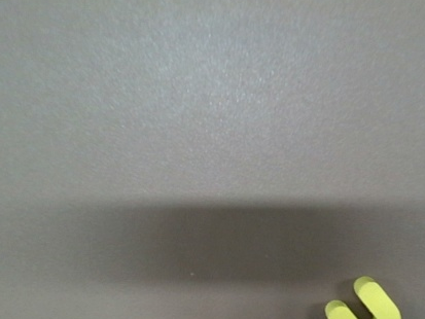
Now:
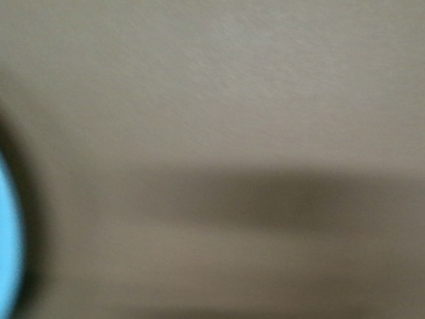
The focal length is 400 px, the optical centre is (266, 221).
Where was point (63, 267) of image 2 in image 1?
out of view
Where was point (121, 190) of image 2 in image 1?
out of view
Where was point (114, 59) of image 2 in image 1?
out of view
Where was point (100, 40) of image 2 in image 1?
out of view
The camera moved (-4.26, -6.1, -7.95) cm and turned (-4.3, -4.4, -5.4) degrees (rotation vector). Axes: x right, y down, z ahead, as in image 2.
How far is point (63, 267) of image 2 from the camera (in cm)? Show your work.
Same point in image 1: out of view, so can't triangulate
Depth ≈ 22.5 cm
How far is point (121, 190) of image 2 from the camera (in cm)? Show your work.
Same point in image 1: out of view, so can't triangulate
Depth ≈ 21.3 cm
